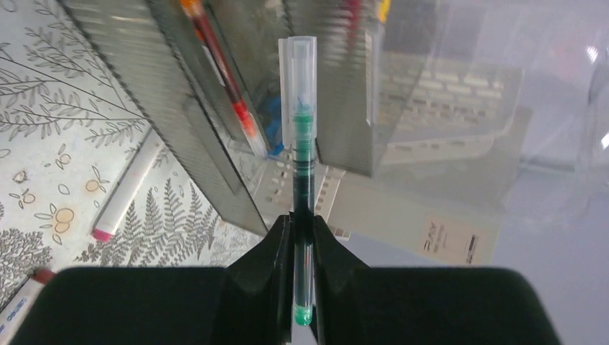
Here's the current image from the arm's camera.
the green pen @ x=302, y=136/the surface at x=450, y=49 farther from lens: surface at x=450, y=49
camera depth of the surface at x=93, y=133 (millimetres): 198
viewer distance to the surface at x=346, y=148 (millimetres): 250
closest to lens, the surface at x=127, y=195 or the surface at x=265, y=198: surface at x=127, y=195
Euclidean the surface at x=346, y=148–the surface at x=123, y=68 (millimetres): 164
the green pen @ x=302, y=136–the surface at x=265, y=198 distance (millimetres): 282
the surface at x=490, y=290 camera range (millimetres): 32
